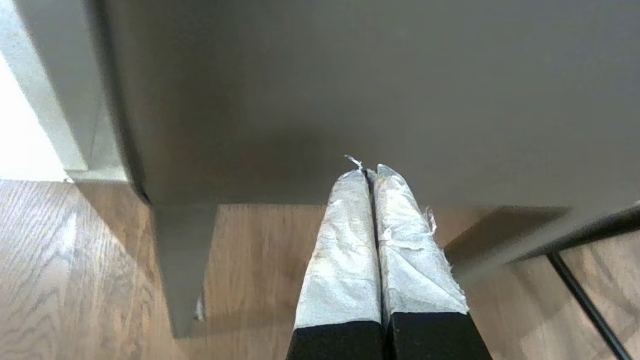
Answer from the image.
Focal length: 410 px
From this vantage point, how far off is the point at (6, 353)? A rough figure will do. 603 mm
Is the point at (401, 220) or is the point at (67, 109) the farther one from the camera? the point at (67, 109)
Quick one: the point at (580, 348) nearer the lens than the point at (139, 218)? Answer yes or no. no
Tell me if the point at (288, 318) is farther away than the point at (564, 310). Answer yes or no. no
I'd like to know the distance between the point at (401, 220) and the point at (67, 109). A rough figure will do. 669 mm
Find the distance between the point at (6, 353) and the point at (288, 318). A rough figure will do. 432 mm
